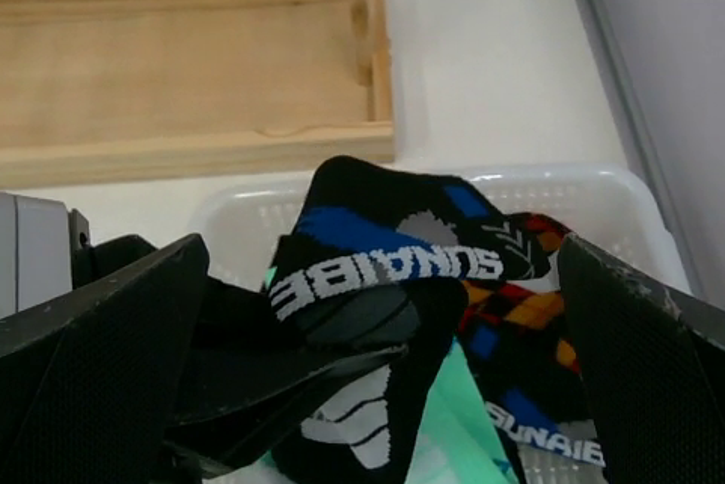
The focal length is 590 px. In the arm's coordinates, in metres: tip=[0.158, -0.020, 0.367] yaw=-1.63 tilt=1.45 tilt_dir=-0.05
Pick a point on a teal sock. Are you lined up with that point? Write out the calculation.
Teal sock: pixel (460, 472)
Spot straight below the gripper: (389, 337)
Error right in the picture: about 0.035 m
Error up in the picture: about -0.029 m
Picture right, in the arm's axes = (cos(yaw), sin(yaw)) = (cos(-1.63), sin(-1.63)) = (-0.059, -0.998)
Picture up, in the arm's axes = (-sin(yaw), cos(yaw)) = (0.998, -0.059)
Move = error right * picture right + error up * picture up = 0.035 * (-0.059, -0.998) + (-0.029) * (0.998, -0.059) = (-0.031, -0.033) m
New position = tip + move = (0.158, -0.020) + (-0.031, -0.033) = (0.127, -0.053) m
Distance to move = sqrt((-0.031)^2 + (-0.033)^2) = 0.045 m
Lined up (within 0.02 m)? 0.045 >= 0.02, so no
